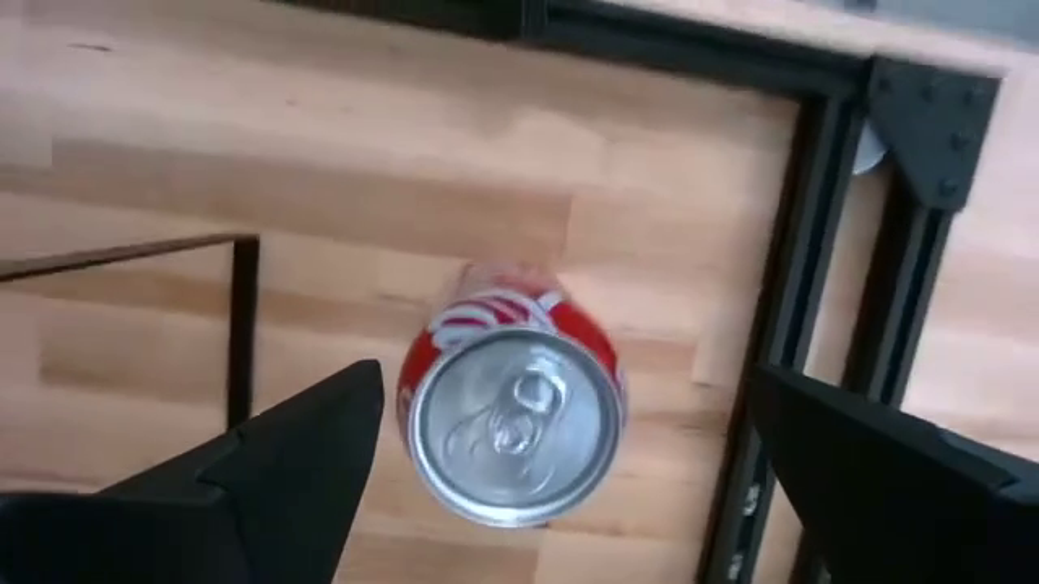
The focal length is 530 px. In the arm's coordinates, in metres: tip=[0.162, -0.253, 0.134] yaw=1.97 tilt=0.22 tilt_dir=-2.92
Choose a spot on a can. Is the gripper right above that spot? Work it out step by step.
Can: at (510, 390)
Where the gripper would land: (561, 341)
Offset right in the picture ~ -0.014 m
Offset up in the picture ~ -0.013 m
Picture right, in the arm's axes = (cos(yaw), sin(yaw)) = (cos(1.97), sin(1.97)) = (-0.389, 0.921)
Picture up, in the arm's axes = (-sin(yaw), cos(yaw)) = (-0.921, -0.389)
Move = offset right * picture right + offset up * picture up = -0.014 * (-0.389, 0.921) + (-0.013) * (-0.921, -0.389) = (0.017, -0.008) m
Target = tip + move = (0.162, -0.253) + (0.017, -0.008) = (0.179, -0.261) m
Distance to move = sqrt(0.017**2 + (-0.008)**2) = 0.019 m
Lined up (within 0.02 m)? 0.019 < 0.02, so yes
